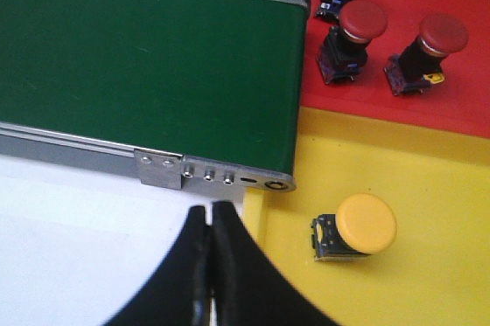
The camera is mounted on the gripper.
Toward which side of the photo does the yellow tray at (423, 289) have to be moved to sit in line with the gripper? left
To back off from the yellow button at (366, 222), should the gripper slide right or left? left
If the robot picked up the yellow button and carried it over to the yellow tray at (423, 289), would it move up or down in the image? down
